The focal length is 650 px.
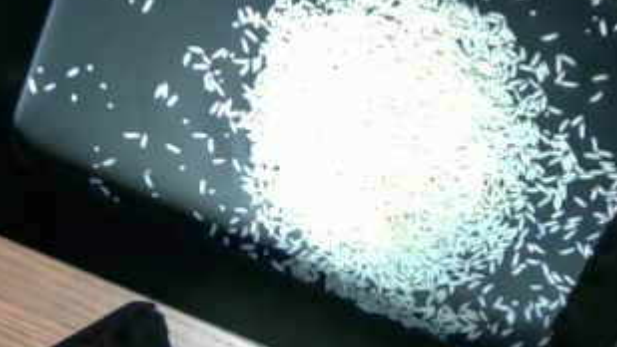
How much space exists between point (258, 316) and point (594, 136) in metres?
0.156

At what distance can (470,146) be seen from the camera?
26.2 centimetres

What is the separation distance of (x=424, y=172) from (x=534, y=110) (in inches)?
2.06

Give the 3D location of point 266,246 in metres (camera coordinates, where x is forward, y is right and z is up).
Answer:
(0.295, -0.016, -0.031)

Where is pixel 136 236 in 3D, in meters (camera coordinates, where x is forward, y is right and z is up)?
(0.298, -0.070, -0.025)

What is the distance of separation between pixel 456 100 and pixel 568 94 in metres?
0.046

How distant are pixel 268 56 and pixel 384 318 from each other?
12.5 centimetres

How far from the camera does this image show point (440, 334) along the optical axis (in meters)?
0.292

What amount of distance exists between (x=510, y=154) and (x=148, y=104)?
151 mm

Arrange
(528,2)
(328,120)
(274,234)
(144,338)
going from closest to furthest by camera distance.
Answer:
(144,338) < (528,2) < (328,120) < (274,234)

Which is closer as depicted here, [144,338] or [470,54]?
[144,338]

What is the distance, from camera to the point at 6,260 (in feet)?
1.070

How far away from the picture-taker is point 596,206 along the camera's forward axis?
260 millimetres

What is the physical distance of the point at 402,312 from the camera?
0.292 metres

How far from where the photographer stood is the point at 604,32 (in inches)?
9.34

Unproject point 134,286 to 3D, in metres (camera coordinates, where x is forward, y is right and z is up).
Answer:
(0.272, -0.064, -0.042)

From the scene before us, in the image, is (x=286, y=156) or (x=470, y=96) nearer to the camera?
(x=470, y=96)

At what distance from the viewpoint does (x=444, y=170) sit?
26.7 cm

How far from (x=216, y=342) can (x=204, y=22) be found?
145mm

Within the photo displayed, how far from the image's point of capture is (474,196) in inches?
10.57

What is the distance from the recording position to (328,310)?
11.59 inches

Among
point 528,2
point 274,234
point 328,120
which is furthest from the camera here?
point 274,234
